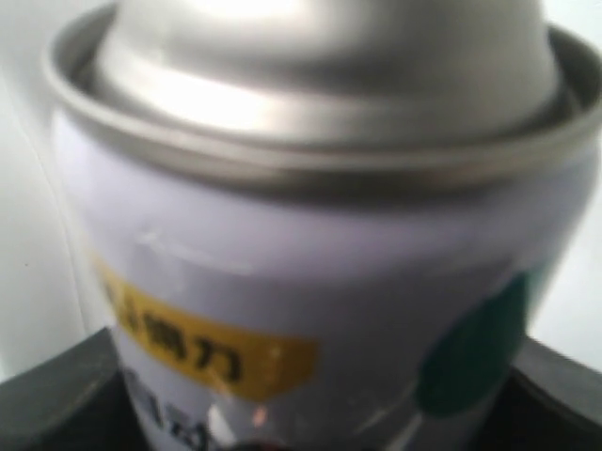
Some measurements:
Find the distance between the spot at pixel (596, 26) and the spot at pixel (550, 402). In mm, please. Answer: 156 mm.
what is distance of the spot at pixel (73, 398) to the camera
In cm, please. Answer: 7 cm.
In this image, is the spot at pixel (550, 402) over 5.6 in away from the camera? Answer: No.
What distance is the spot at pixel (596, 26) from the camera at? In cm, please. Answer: 17 cm.
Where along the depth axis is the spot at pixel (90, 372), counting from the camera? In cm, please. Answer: 8 cm.
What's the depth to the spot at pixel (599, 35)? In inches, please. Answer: 7 in.
